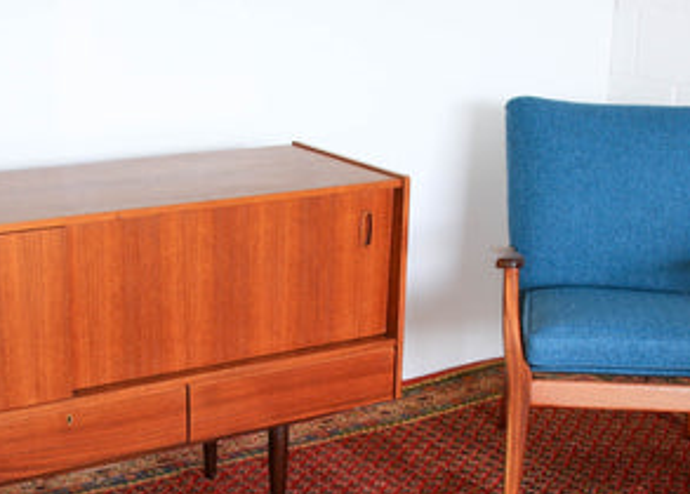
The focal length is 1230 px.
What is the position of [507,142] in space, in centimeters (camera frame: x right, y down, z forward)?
(42, -27, 330)

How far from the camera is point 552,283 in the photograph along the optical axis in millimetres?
3262

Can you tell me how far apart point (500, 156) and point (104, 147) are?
1.30m

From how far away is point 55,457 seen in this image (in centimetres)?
238

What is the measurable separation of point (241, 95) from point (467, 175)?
0.84m

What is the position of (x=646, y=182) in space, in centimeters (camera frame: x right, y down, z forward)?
(76, -16, 326)

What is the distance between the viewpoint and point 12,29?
2.77 metres

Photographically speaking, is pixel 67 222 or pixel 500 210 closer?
pixel 67 222

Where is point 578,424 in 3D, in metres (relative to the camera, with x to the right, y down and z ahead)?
(0.64, 0.49, 3.45)

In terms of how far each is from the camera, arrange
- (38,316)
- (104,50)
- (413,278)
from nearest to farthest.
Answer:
(38,316)
(104,50)
(413,278)

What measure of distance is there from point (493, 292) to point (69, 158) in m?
1.49

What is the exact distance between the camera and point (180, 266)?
246 cm

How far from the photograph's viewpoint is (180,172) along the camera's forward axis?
2762 millimetres

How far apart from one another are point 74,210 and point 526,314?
1.19 m

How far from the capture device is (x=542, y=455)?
325 cm

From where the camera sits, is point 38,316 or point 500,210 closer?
point 38,316

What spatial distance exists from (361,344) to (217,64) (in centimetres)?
84

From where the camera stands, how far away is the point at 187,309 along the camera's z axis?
249cm

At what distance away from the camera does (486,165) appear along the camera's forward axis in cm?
372

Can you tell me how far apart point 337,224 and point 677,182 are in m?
1.06

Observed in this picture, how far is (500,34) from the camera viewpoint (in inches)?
143

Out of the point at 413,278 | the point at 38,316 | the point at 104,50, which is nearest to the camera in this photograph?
the point at 38,316
